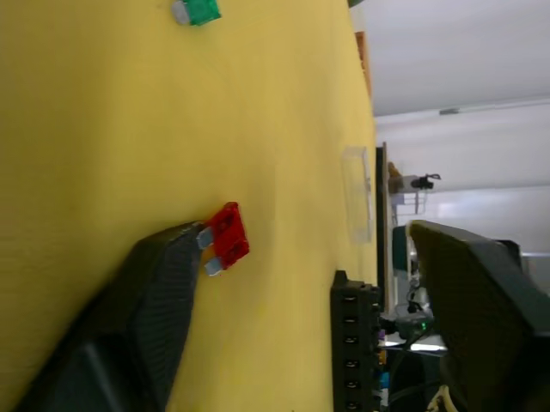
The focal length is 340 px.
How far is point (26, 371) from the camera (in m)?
0.056
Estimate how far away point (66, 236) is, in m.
0.062
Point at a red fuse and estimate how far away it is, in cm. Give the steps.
Pixel: (224, 233)
Edges: (215, 215), (229, 266)
Apparent size = √((229 - 215)² + (266 - 215)²) = 53 px
Real size ≈ 1.7 cm
Distance from the camera = focal length · real size / apparent size = 340 · 1.7 / 53 = 10.9 cm
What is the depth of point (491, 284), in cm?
6.3
